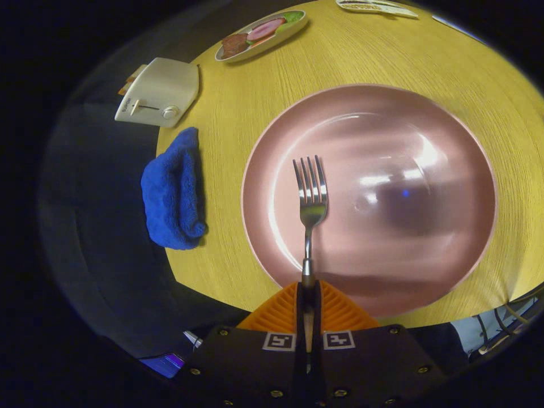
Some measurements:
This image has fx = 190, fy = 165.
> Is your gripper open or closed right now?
It looks closed, with its fingers together around a handle.
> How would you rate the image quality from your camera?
Fairly clear, with fisheye distortion and dark edges.
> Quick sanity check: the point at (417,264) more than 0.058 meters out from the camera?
Yes.
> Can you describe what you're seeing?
I see a fork held over a large pink plate on a light wooden table, with a blue cloth, a white toaster and a dish of food nearby.
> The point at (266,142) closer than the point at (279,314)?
No.
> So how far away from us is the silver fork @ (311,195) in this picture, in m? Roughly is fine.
0.15
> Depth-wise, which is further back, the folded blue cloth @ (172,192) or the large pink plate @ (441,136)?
folded blue cloth
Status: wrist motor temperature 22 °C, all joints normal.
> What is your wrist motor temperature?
My wrist motor temperature is 22 °C.
